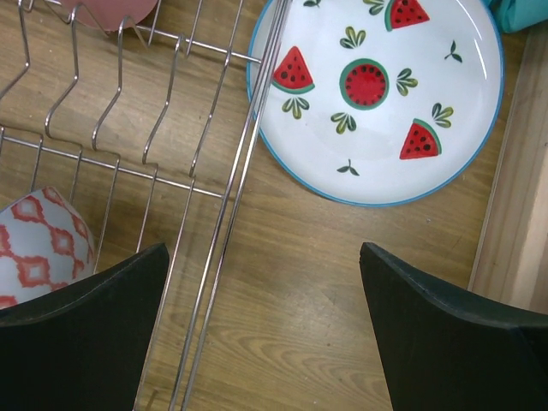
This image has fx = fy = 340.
Question: If someone wants the gripper to back off from the pink cup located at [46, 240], which way, left or right, should they move it in the camera's view?
Answer: right

Question: Stitching this image onto the left end of a panorama, would the pink cup sit nearer the stitch line than the far edge?
Answer: no

